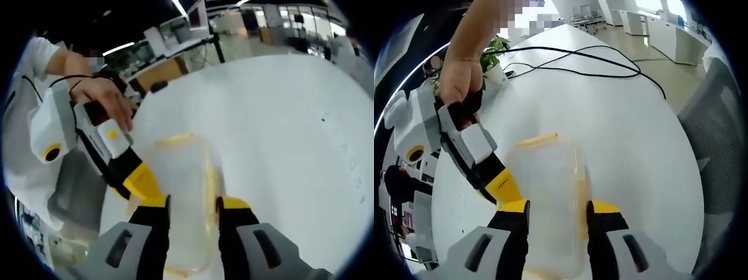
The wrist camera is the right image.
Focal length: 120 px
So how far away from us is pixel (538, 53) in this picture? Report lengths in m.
approximately 0.545 m
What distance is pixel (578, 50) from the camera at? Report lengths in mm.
approximately 392 mm
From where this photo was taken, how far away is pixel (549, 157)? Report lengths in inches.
approximately 8.8 in
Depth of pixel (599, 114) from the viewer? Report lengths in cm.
approximately 22.3 cm
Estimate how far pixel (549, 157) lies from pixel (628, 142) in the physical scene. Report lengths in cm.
approximately 14.1 cm
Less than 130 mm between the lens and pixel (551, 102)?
nope
